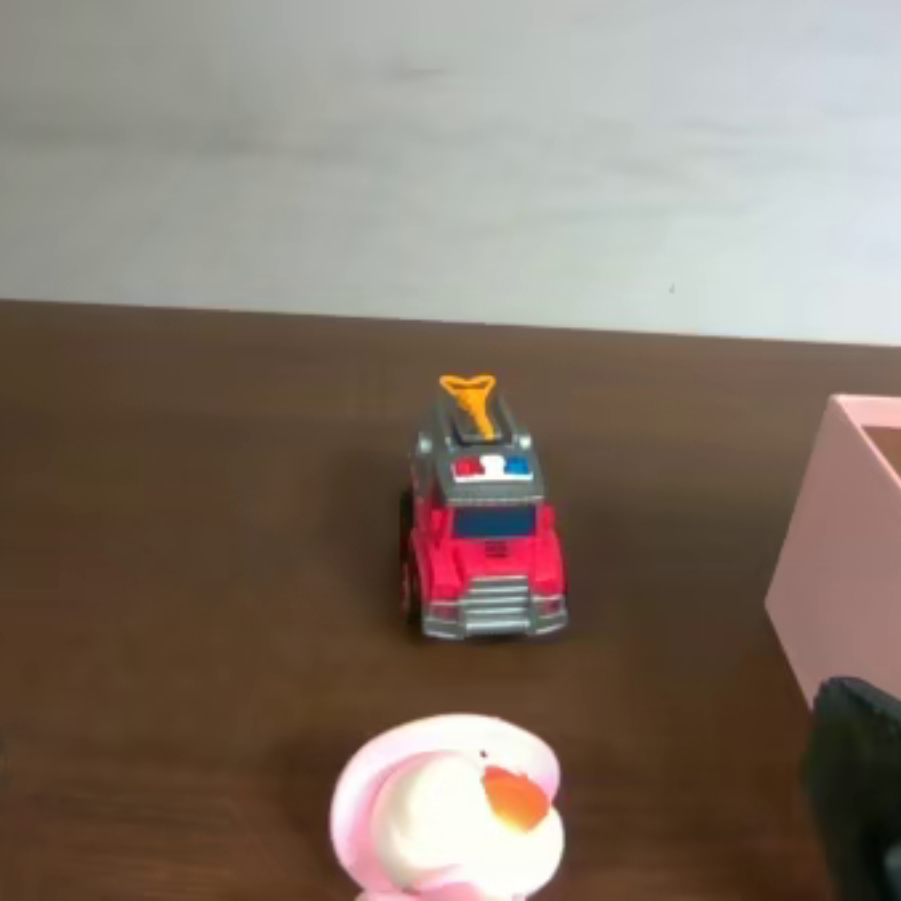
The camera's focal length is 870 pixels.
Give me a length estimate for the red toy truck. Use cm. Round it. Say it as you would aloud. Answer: eleven centimetres
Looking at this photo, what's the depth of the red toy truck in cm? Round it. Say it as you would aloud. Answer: thirty-three centimetres
